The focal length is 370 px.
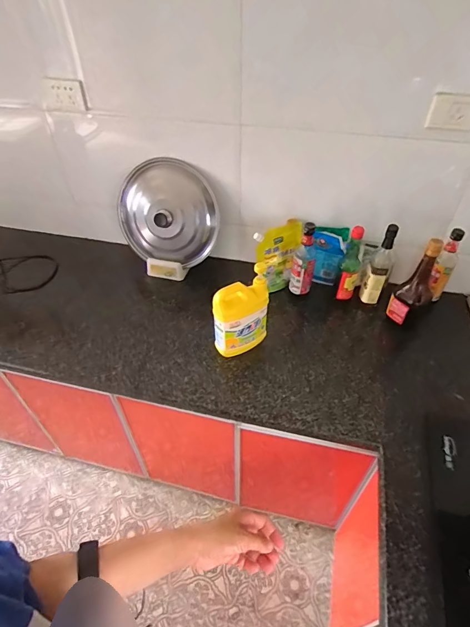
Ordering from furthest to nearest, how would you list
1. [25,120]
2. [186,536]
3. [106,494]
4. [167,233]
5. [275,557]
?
[25,120] → [106,494] → [167,233] → [275,557] → [186,536]

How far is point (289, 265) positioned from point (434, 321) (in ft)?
1.467

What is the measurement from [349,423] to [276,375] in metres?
0.205

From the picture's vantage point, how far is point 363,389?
0.904 m

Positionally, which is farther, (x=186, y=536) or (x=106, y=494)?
(x=106, y=494)

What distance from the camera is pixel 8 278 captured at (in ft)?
4.069

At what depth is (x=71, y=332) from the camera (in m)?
1.039

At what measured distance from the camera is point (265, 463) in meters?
1.553

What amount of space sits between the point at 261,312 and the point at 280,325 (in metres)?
0.186

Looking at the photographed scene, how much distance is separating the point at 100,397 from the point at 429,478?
1.287 meters

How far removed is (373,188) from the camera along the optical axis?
1076 millimetres

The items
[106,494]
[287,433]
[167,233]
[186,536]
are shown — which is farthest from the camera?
[106,494]

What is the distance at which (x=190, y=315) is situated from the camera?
1.072 m

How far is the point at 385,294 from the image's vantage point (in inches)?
42.79

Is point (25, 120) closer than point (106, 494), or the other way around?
point (106, 494)

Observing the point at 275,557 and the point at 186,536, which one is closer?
the point at 186,536

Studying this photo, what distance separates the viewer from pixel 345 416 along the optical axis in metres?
0.849

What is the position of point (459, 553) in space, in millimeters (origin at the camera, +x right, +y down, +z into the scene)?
(405, 433, 663)

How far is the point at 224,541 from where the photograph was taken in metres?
0.459

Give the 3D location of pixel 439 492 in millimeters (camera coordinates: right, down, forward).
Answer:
(407, 356, 732)

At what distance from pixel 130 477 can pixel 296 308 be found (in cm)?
95.0

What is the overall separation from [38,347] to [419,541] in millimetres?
1003

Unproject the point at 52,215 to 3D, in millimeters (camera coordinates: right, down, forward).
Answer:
(-697, -372, 1401)
